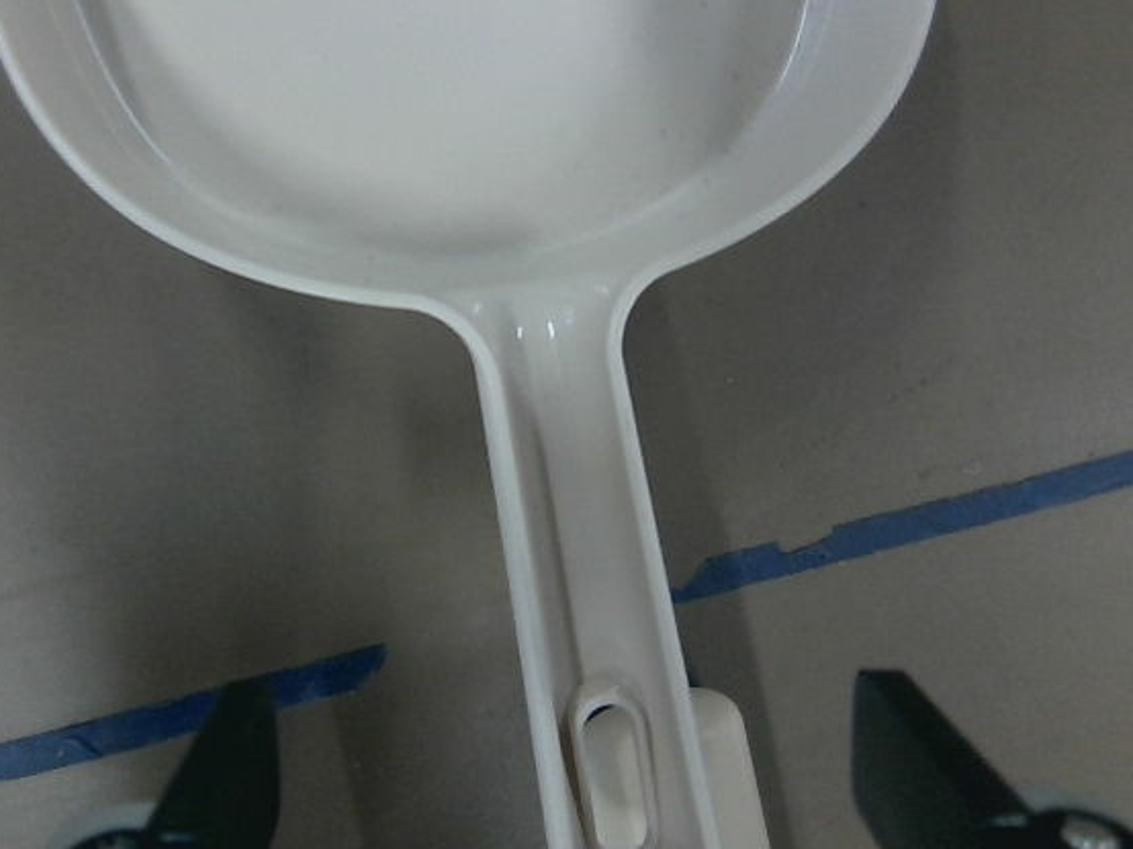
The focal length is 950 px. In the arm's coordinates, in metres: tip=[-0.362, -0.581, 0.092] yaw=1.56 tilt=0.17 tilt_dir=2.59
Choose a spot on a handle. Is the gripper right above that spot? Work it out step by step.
Handle: pixel (622, 776)
Where the gripper would land: (544, 673)
Error right in the picture: about 0.014 m
Error up in the picture: about -0.020 m
Picture right, in the arm's axes = (cos(yaw), sin(yaw)) = (cos(1.56), sin(1.56)) = (0.011, 1.000)
Picture up, in the arm's axes = (-sin(yaw), cos(yaw)) = (-1.000, 0.011)
Move = error right * picture right + error up * picture up = 0.014 * (0.011, 1.000) + (-0.020) * (-1.000, 0.011) = (0.020, 0.014) m
Target = tip + move = (-0.362, -0.581) + (0.020, 0.014) = (-0.342, -0.567) m
Distance to move = sqrt(0.020^2 + 0.014^2) = 0.024 m
Lined up (within 0.02 m)? 0.024 >= 0.02, so no
